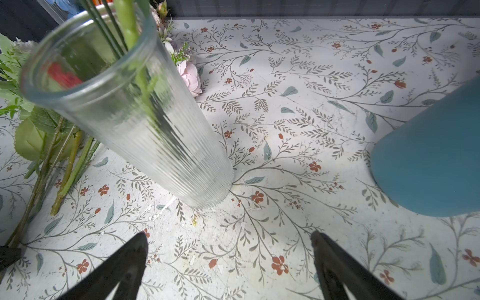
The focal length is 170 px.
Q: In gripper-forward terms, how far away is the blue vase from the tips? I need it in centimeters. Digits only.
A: 6.9
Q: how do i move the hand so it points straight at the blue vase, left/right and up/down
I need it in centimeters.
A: 17.3 to the right, 1.2 up
